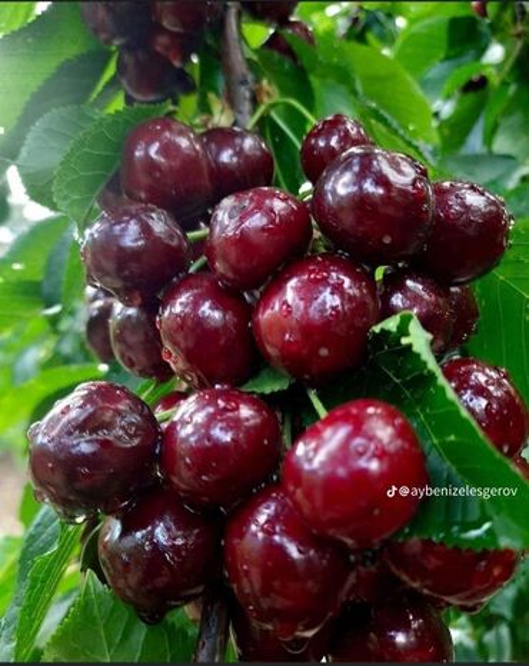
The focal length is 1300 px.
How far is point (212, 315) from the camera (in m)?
0.266
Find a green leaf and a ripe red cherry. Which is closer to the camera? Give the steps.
Green leaf: pixel (96, 159), depth ≈ 30.9 cm
Ripe red cherry: pixel (282, 568), depth ≈ 23.3 cm
Depths: 23.3 < 30.9
Closer: ripe red cherry
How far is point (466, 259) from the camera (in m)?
0.276
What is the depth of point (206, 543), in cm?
25.3
